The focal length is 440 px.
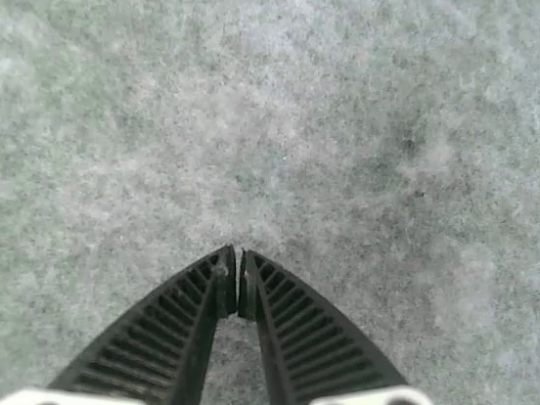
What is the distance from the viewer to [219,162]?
0.140 meters

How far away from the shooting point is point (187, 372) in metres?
0.088

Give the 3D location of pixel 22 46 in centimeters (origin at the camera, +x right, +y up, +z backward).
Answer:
(-7.2, 4.5, -12.7)

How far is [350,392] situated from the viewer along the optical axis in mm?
79

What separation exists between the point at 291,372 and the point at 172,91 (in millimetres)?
92

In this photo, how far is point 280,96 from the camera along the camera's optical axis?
0.479 ft

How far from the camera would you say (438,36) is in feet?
0.535

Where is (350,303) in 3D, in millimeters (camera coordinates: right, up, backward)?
(27, -34, -148)

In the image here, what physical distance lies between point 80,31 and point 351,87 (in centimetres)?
8.8

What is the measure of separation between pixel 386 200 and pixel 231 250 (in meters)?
0.059

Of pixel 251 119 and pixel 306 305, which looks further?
pixel 251 119

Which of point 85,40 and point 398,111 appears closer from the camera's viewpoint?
point 85,40

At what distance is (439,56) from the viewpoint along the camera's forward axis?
0.533 ft

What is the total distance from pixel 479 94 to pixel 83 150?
0.463 feet

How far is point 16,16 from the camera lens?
0.418 feet

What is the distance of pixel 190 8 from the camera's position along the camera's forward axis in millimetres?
140

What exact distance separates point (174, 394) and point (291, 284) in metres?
0.043

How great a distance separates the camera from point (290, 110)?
0.147 m

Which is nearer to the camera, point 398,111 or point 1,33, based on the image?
point 1,33

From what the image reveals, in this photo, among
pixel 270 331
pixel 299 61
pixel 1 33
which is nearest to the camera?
pixel 270 331

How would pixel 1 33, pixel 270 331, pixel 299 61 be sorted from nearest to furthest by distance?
1. pixel 270 331
2. pixel 1 33
3. pixel 299 61

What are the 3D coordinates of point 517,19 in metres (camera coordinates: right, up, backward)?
(0.098, 0.072, -0.172)
